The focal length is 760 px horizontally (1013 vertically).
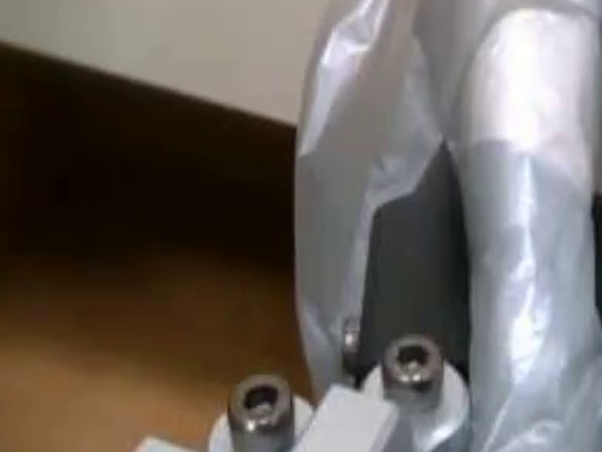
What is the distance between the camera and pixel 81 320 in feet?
1.835

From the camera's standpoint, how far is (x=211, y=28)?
33.9 centimetres

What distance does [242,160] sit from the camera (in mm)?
695

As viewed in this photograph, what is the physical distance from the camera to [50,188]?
0.651 m

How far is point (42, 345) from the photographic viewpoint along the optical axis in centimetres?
54.0

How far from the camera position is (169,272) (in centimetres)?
60.9

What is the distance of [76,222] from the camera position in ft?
2.065

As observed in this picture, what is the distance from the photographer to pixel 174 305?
58.7 centimetres

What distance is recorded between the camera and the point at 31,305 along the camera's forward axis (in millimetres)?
564
